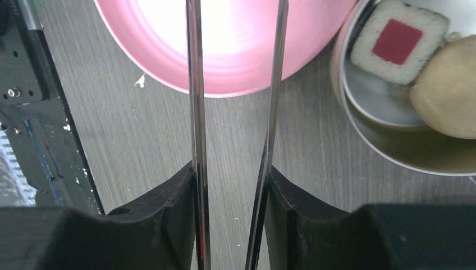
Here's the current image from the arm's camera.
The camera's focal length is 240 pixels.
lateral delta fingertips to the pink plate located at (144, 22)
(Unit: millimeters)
About 73 mm left.

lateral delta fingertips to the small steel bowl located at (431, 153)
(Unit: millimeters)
About 120 mm right.

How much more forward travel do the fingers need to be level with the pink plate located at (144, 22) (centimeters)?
It's 12.2 cm.

